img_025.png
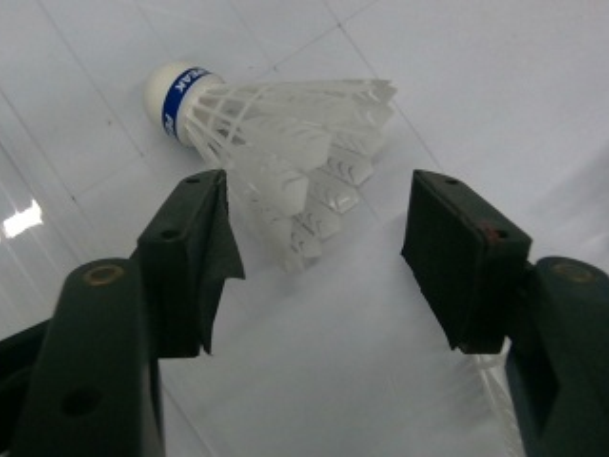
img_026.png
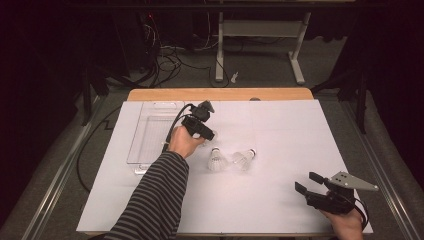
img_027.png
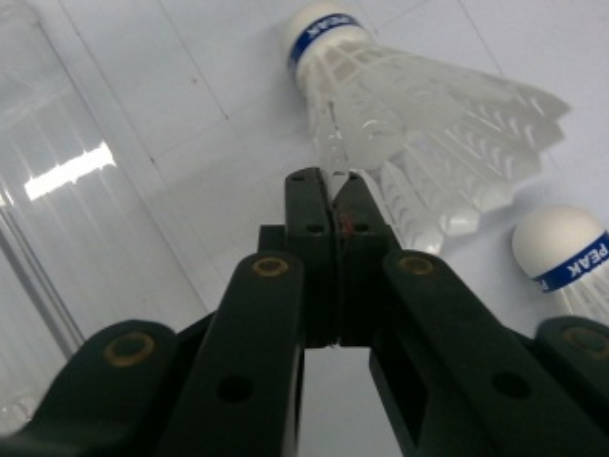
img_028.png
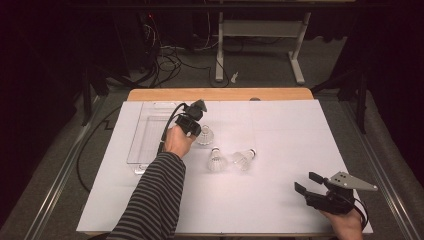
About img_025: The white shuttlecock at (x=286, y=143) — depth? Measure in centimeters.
The camera is 12.0 centimetres from the white shuttlecock at (x=286, y=143).

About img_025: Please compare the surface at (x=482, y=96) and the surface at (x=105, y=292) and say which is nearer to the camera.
The surface at (x=105, y=292) is nearer.

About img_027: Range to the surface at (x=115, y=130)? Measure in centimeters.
Looks like 14.2 centimetres.

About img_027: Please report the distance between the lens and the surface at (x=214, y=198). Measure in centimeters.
Close to 14.3 centimetres.

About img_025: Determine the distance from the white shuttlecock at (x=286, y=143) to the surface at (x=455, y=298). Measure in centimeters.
~6.3 centimetres

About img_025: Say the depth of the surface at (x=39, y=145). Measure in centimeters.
Close to 15.1 centimetres.

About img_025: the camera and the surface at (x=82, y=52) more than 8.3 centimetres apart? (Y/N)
Y

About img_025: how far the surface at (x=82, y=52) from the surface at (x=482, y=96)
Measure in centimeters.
My estimate is 15.2 centimetres.

